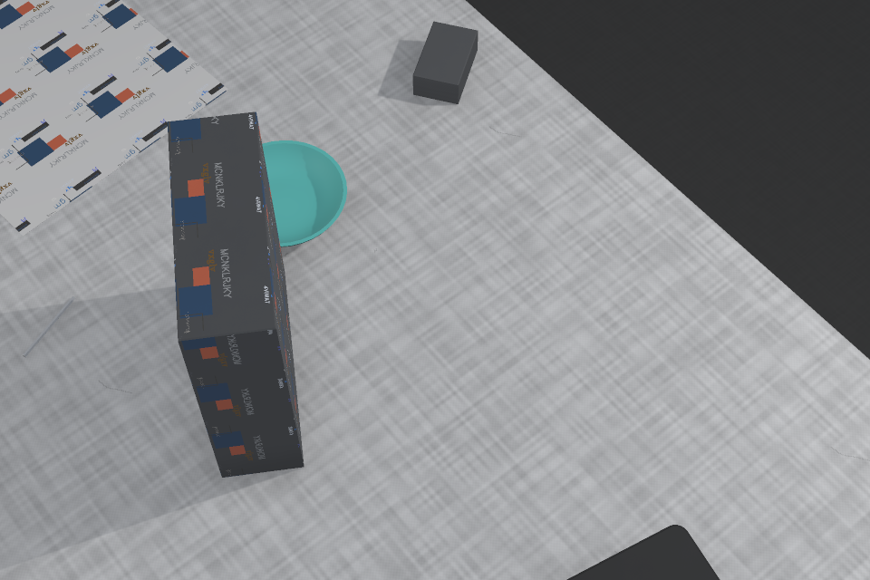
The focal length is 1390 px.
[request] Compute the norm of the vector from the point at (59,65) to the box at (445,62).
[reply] about 0.329 metres
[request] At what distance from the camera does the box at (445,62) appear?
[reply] about 1.140 metres
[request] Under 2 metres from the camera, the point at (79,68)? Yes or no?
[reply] yes
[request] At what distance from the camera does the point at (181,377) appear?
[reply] about 1.014 metres
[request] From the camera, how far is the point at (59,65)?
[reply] about 1.175 metres
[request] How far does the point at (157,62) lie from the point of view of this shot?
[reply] about 1.176 metres
